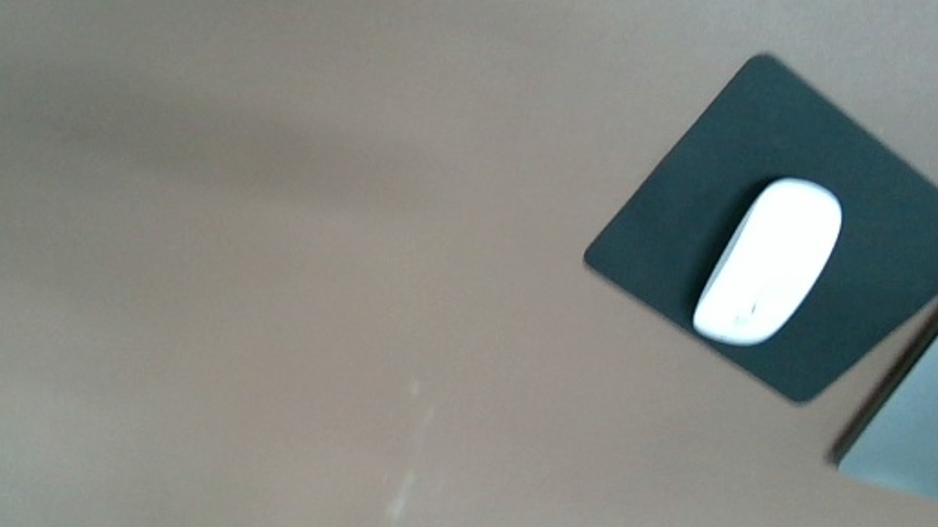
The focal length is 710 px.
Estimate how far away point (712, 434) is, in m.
0.526
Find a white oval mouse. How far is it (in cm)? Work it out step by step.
Position in the image: (781, 245)
Edges: (728, 343), (815, 182)
Apparent size = sqrt((815 - 728)^2 + (343 - 182)^2) = 183 px
True size ≈ 11.3 cm
Distance = focal length * true size / apparent size = 710 * 11.3 / 183 = 43.8 cm
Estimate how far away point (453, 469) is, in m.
0.559
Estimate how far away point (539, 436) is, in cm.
53.7
